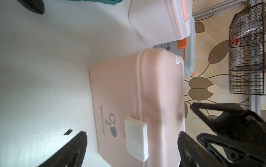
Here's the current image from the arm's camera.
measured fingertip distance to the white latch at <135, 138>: 1.4 in
